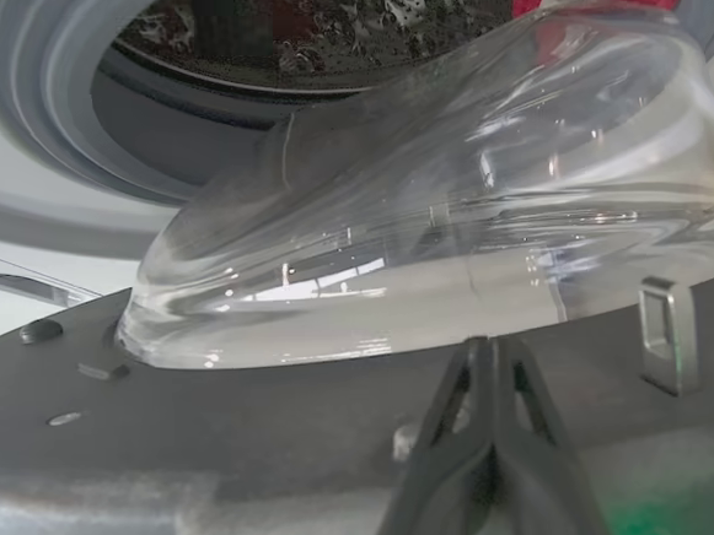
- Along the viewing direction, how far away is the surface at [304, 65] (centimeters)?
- 43.5 centimeters
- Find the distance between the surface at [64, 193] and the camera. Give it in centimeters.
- 33.8 centimeters
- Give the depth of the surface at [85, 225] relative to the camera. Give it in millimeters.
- 377 millimeters
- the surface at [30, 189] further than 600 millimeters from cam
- No
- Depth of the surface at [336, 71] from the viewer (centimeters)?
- 43.8 centimeters
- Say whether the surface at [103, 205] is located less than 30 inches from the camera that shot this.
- Yes
